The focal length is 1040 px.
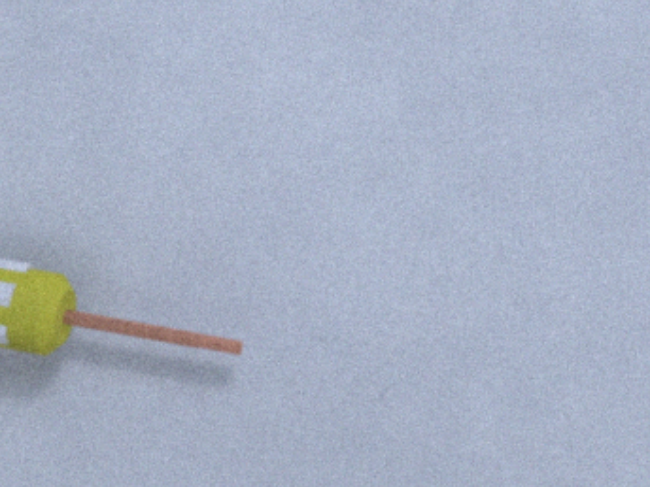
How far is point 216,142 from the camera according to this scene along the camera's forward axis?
24.0cm

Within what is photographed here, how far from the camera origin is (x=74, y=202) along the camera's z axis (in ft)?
0.816

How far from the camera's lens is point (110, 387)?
25.9cm

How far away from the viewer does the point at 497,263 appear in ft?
0.777

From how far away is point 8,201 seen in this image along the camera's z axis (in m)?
0.251

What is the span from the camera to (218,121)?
0.239m

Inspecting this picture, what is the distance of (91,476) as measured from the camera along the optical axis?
26.6 cm

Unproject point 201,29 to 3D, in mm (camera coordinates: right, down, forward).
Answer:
(-28, -49, 234)

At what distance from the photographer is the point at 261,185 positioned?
0.790 feet

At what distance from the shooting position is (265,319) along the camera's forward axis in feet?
0.816
